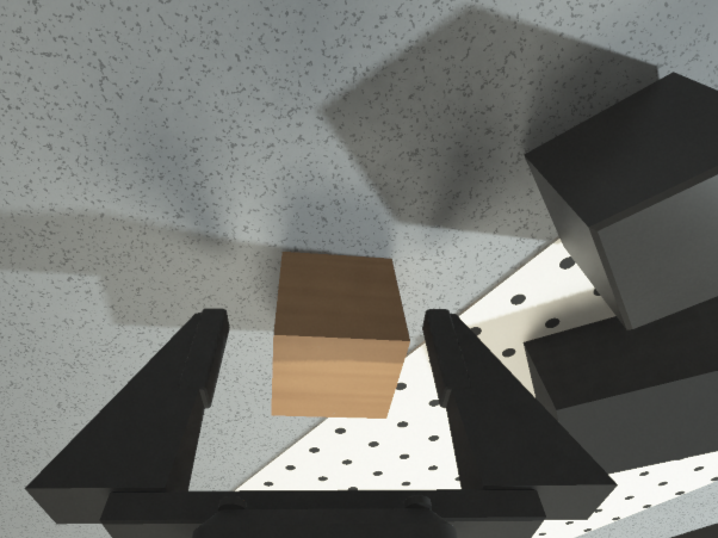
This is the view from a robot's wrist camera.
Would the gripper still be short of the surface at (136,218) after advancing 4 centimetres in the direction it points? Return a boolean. false
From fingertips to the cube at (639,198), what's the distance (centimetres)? Around 8.6 centimetres, I'd say.
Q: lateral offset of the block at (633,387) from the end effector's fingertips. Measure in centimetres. Roughly 10.4 centimetres to the right.
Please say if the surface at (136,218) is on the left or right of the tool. Left.
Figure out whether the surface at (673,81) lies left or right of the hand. right
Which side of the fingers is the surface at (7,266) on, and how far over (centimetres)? 10.7 centimetres to the left, more or less.
